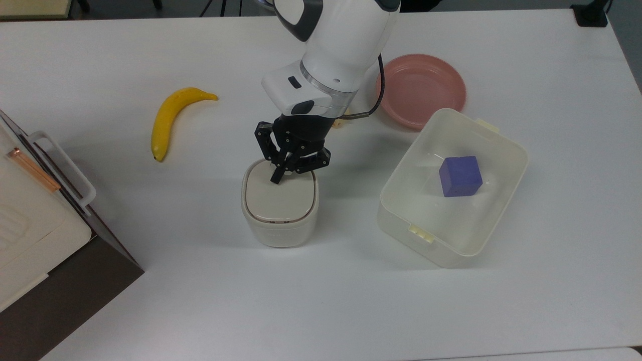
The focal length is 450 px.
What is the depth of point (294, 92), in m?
0.568
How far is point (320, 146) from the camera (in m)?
0.685
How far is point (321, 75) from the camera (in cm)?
57.0
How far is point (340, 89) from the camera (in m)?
0.581
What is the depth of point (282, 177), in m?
0.745
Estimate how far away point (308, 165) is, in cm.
71.1
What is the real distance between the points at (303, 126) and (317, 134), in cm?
2.5
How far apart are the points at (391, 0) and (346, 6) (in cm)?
5.3
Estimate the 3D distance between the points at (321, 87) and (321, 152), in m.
0.143
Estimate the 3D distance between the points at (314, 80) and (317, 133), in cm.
8.9
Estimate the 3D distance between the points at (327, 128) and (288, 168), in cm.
11.3
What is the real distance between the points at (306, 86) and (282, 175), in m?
0.205
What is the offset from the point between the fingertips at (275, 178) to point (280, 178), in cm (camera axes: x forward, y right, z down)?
-1.7, 1.0, 0.0
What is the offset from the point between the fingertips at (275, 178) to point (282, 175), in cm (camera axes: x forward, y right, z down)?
-1.7, 1.3, -0.5
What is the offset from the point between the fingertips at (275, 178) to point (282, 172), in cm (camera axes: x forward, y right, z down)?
-2.7, 1.4, -1.1
